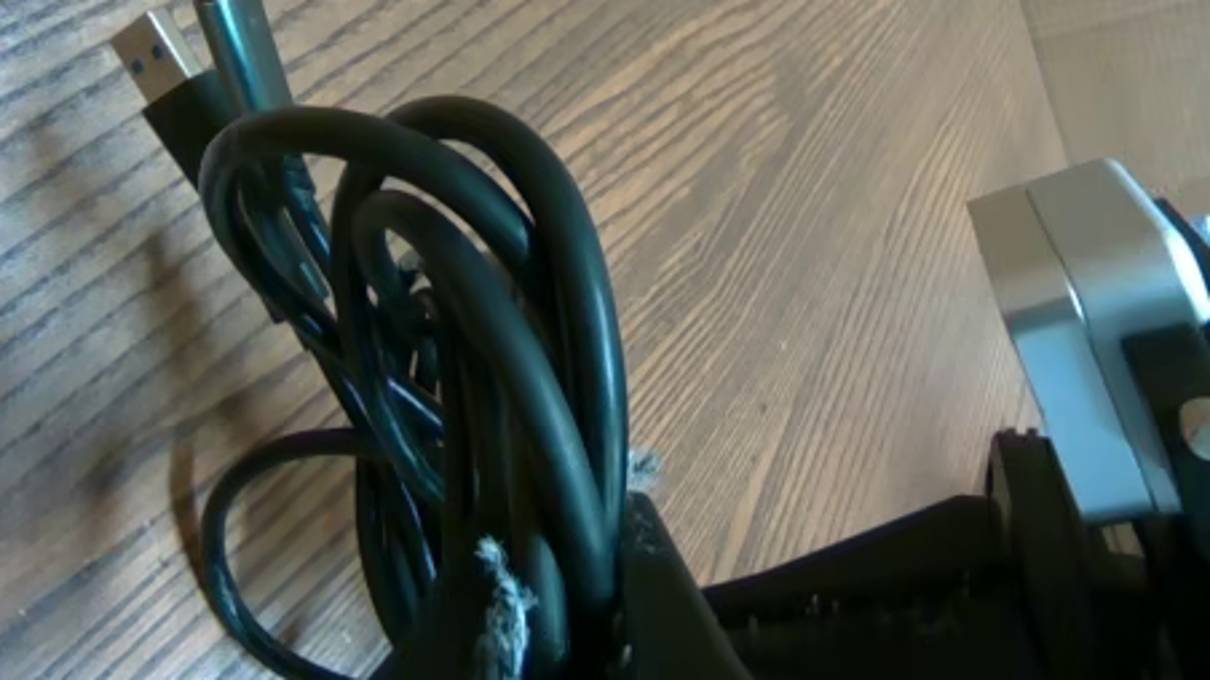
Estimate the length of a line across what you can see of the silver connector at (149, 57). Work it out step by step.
Real span ≈ 1.1 cm
Edges: (127, 72), (183, 36)
Span in pixels = √((183 - 127)² + (72 - 36)²) = 67 px
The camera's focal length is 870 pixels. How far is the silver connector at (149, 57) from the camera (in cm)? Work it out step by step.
Distance = focal length × real span / span in pixels = 870 × 1.1 / 67 = 14.3 cm
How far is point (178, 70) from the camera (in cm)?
14.0
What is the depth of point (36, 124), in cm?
16.6
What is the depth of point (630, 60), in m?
0.321
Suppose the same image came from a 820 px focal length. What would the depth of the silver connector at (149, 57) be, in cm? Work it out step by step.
Distance = focal length × real span / span in pixels = 820 × 1.1 / 67 = 13.5 cm
